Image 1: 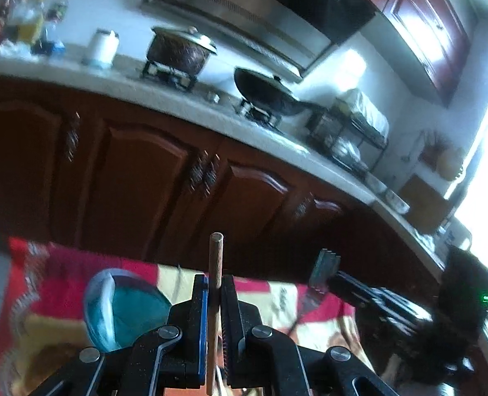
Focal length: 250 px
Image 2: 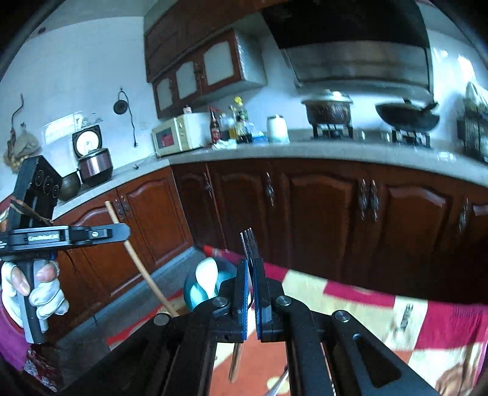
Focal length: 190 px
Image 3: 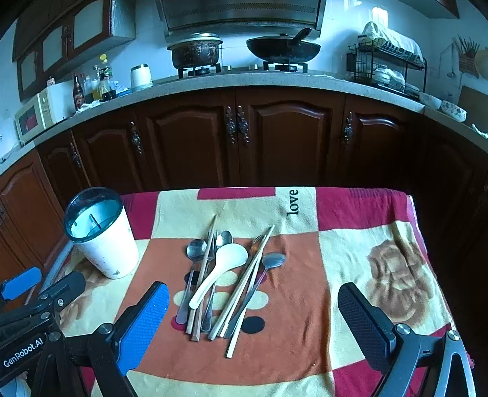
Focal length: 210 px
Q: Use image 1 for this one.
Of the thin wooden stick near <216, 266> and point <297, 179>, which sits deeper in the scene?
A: Point <297, 179>
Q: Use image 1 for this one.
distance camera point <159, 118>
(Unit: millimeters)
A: 661 mm
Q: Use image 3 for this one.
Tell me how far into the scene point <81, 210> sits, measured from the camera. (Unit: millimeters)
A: 311 mm
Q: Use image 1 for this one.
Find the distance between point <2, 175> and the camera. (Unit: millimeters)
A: 542 mm
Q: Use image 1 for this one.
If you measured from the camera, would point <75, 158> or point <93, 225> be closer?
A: Point <75, 158>
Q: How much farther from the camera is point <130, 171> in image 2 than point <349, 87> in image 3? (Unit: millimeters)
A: 431 mm
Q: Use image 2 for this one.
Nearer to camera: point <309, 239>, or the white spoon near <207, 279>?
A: The white spoon near <207, 279>
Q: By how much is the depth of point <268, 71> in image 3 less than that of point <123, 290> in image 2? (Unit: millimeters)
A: 256 mm
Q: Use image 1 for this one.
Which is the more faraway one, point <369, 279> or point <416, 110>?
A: Point <416, 110>
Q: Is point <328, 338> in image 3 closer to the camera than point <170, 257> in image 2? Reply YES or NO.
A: YES
